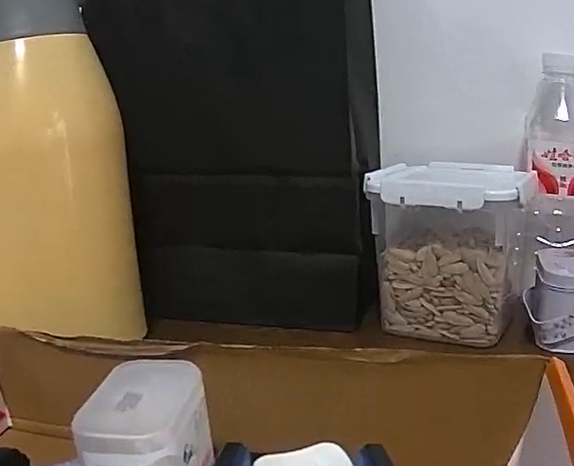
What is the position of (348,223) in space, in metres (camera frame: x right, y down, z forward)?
(0.048, -0.007, 0.508)

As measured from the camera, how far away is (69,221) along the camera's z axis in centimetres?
45.3

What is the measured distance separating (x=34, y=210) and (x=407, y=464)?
310mm

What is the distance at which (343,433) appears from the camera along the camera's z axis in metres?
0.322

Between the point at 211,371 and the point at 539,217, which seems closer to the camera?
the point at 211,371

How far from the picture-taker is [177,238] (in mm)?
565

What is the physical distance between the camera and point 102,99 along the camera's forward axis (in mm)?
467

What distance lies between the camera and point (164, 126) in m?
0.554

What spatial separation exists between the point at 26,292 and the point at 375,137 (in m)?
0.314

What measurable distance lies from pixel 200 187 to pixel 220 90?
0.085m

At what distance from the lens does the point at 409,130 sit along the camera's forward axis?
59.6 centimetres

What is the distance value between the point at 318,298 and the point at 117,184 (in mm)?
186

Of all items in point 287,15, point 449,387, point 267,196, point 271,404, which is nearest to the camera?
point 449,387

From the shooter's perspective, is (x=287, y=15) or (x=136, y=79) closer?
(x=287, y=15)

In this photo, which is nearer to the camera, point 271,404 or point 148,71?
point 271,404

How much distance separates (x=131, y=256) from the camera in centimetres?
50.6

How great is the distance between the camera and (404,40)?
57.7cm

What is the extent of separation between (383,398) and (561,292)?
0.702 feet

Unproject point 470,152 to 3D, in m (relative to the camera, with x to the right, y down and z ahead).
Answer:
(0.171, -0.078, 0.582)

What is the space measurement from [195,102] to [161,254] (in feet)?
0.454

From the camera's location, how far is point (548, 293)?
456 mm

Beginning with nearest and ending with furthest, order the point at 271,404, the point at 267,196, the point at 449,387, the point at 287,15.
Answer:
the point at 449,387 < the point at 271,404 < the point at 287,15 < the point at 267,196

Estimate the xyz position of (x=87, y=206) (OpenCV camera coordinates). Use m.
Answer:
(-0.147, -0.021, 0.462)
